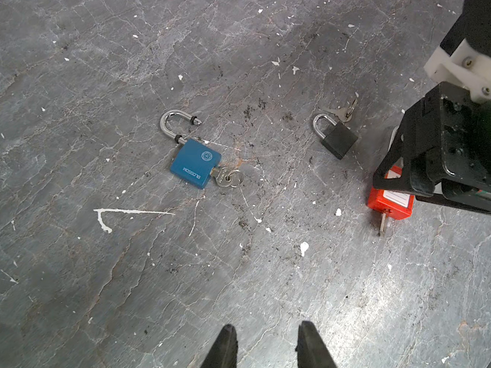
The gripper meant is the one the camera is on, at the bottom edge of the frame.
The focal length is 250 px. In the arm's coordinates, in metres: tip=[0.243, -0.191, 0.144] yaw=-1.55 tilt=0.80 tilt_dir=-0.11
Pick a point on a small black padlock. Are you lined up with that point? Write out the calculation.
Small black padlock: pixel (340, 139)
Spot straight below the gripper: (244, 313)
Offset right in the picture: about 0.099 m
Offset up in the picture: about 0.163 m
Picture right, in the arm's axes = (cos(yaw), sin(yaw)) = (cos(-1.55), sin(-1.55)) = (0.021, -1.000)
Picture up, in the arm's axes = (-sin(yaw), cos(yaw)) = (1.000, 0.021)
Move = offset right * picture right + offset up * picture up = 0.099 * (0.021, -1.000) + 0.163 * (1.000, 0.021) = (0.165, -0.096) m
Goal = tip + move = (0.243, -0.191) + (0.165, -0.096) = (0.408, -0.287) m
Distance to move = sqrt(0.165^2 + (-0.096)^2) = 0.191 m
Lined up (within 0.02 m)? 0.191 >= 0.02, so no
